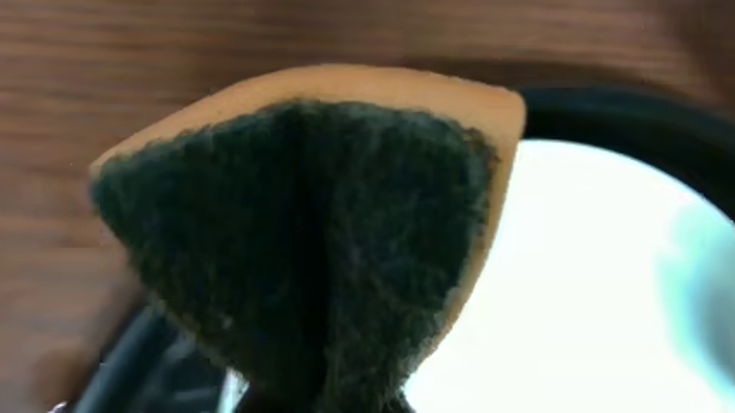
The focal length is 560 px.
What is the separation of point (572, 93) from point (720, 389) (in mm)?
117

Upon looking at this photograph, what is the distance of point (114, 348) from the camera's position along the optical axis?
0.166 m

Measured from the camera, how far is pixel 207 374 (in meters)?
0.178

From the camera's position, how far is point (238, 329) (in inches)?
2.75

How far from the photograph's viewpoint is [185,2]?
0.188 m

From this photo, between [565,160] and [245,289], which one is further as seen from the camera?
[565,160]

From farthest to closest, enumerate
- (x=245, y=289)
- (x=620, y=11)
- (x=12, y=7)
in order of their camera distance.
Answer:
(x=620, y=11), (x=12, y=7), (x=245, y=289)

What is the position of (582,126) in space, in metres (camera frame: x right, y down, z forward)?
(0.077, -0.029, 0.206)

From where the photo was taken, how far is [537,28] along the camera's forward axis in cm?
22.3

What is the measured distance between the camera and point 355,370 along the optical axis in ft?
0.231

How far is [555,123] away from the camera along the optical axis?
0.201 m

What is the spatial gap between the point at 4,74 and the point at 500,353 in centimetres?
19.2

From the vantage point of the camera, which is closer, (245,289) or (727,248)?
(245,289)

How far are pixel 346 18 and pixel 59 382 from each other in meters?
0.158

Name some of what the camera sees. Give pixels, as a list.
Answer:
- sponge (305, 241)

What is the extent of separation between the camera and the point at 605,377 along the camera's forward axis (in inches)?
8.22

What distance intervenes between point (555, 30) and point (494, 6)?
2.7cm

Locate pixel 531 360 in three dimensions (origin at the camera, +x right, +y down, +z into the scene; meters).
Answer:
(0.057, 0.054, 0.204)
